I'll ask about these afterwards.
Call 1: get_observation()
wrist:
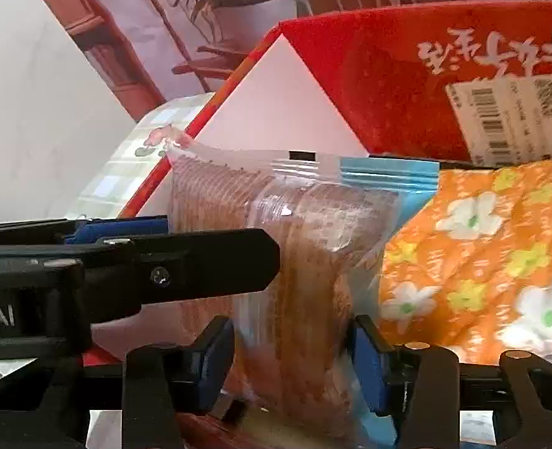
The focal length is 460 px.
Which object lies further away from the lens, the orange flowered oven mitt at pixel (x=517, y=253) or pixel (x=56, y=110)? pixel (x=56, y=110)
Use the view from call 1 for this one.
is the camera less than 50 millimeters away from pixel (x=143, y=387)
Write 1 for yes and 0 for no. 0
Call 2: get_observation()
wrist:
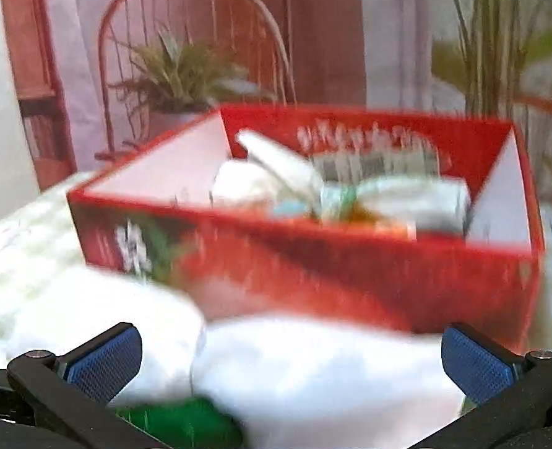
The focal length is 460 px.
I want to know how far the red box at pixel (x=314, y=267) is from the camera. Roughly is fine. 245 millimeters
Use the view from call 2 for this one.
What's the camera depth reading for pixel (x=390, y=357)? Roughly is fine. 211 millimeters
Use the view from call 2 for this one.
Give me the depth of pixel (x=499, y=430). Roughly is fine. 61 millimeters
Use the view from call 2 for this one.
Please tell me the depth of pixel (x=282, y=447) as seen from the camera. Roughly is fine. 209 millimeters
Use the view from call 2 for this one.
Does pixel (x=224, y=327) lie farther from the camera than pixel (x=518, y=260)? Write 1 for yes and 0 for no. 1
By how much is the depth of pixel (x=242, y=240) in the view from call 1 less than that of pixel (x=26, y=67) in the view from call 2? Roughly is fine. 821 millimeters
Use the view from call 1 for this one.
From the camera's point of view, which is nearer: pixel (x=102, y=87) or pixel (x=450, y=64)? pixel (x=450, y=64)
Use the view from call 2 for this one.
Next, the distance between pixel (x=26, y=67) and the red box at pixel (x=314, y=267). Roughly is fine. 1007 millimeters
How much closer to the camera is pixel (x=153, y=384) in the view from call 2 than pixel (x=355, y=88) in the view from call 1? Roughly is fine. 46 millimeters
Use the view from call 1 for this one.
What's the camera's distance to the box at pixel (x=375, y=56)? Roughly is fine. 260 millimeters
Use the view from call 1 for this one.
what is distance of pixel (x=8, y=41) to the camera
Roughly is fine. 917 millimeters
